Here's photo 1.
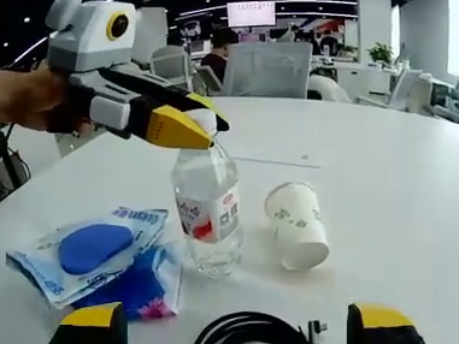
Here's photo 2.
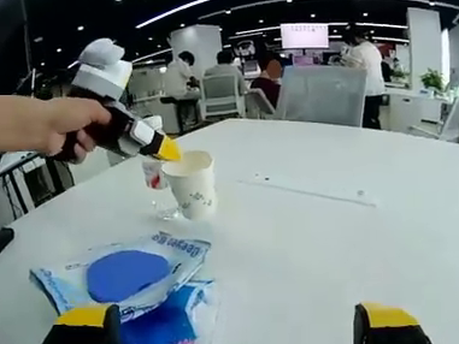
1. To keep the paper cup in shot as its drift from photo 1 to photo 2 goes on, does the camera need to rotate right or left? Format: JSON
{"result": "left"}
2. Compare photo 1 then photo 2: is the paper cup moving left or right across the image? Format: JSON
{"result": "left"}
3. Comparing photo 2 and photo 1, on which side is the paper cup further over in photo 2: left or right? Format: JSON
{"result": "left"}
